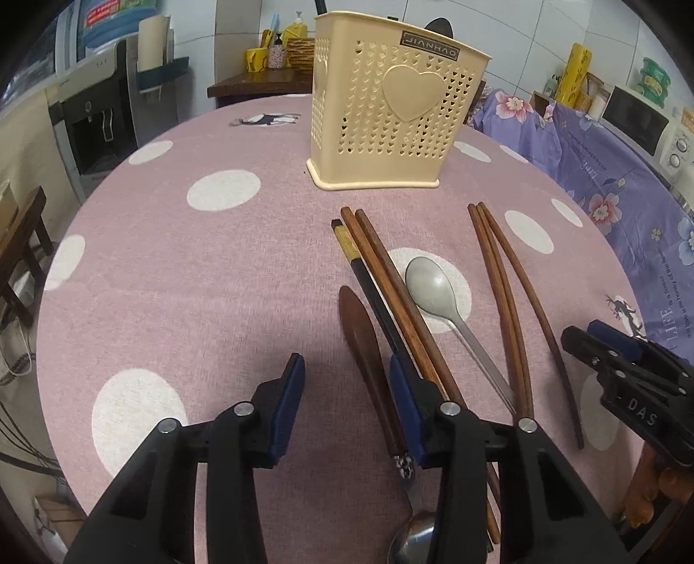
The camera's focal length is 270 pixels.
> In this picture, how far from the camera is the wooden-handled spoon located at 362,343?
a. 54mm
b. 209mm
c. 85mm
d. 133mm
d
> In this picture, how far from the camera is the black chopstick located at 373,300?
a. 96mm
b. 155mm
b
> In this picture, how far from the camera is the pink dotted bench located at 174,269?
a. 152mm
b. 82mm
a
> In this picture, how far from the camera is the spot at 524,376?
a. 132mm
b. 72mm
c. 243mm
a
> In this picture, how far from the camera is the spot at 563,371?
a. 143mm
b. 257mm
a
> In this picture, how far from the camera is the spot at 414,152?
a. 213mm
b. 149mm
a
